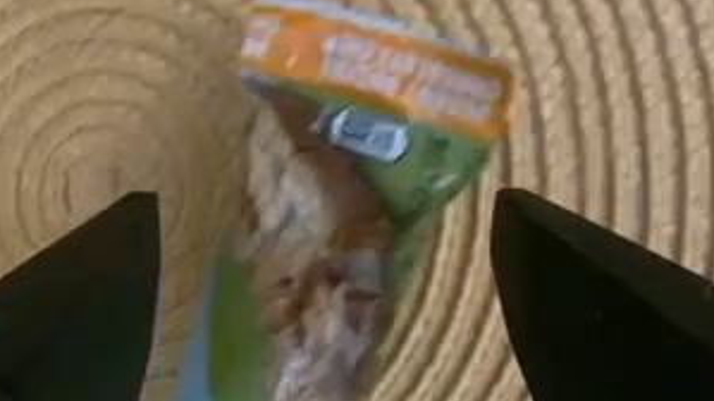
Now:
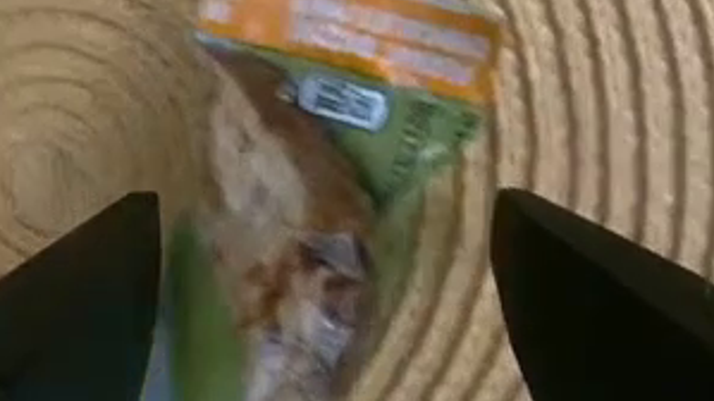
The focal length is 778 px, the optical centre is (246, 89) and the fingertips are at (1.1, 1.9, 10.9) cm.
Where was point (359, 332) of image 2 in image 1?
[377, 339]
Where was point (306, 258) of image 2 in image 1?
[330, 274]
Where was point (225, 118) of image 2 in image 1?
[261, 145]
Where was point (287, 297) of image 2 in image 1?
[311, 307]
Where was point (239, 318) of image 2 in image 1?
[266, 326]
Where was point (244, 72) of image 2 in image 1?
[279, 105]
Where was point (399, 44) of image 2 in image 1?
[421, 84]
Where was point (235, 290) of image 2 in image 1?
[262, 300]
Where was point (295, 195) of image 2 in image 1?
[322, 217]
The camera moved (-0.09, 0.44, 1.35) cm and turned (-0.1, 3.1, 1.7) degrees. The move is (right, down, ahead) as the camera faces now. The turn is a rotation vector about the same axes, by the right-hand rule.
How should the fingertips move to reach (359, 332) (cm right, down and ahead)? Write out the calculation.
In image 1: (377, 339)
Lens distortion: small
Corrected for the turn = (377, 339) rotated by (0.1, -3.1, -1.7) degrees = (341, 332)
Parallax in x = 341 - 359 = -18 px
Pixels from centre = 341 - 246 = 95 px
Depth = (focal length * move right - pixels from centre * move ahead) / parallax = (778 * (-0.09) - 95 * 1.35) / (-18) = (-70.02 - 128.25) / (-18) = -198.27 / (-18) = 11.0 cm
Right of the camera = (x - centre x) * depth / focal length = (359 - 246) * 11.0 / 778 = 1.6 cm
Down from the camera = (y - centre y) * depth / focal length = (332 - 89) * 11.0 / 778 = 3.4 cm
Offset = (right, down, depth) - fingertips = (1.6, 3.4, 11.0) - (1.1, 1.9, 10.9) = (0.5, 1.5, 0.1) cm
Between the fingers? maybe
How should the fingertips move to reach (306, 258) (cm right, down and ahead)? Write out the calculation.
In image 1: (330, 274)
Lens distortion: small
Corrected for the turn = (330, 274) rotated by (0.1, -3.1, -1.7) degrees = (293, 270)
Parallax in x = 293 - 306 = -13 px
Pixels from centre = 293 - 246 = 47 px
Depth = (focal length * move right - pixels from centre * move ahead) / parallax = (778 * (-0.09) - 47 * 1.35) / (-13) = (-70.02 - 63.45) / (-13) = -133.47 / (-13) = 10.3 cm
Right of the camera = (x - centre x) * depth / focal length = (306 - 246) * 10.3 / 778 = 0.8 cm
Down from the camera = (y - centre y) * depth / focal length = (258 - 89) * 10.3 / 778 = 2.2 cm
Offset = (right, down, depth) - fingertips = (0.8, 2.2, 10.3) - (1.1, 1.9, 10.9) = (-0.3, 0.3, -0.6) cm
Between the fingers? yes
